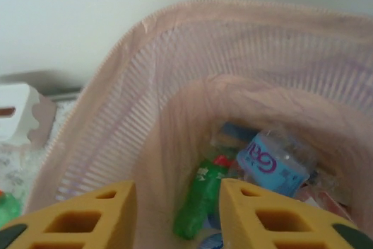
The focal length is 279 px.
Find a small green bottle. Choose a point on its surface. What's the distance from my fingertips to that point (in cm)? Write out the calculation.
Where the fingertips would meet: pixel (178, 193), depth ≈ 9.4 cm
Small green bottle: pixel (197, 202), depth ≈ 38.2 cm
Ahead = object depth − fingertip depth = 38.2 − 9.4 = 28.8 cm
Right of the fingertips ≈ 2.8 cm
Down from the fingertips ≈ 11.8 cm
Straight-line distance = √(ahead² + right² + down²) = √(28.8² + 2.8² + 11.8²) = 31.2 cm
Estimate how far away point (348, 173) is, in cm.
31.3
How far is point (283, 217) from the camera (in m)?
0.072
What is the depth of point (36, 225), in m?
0.063
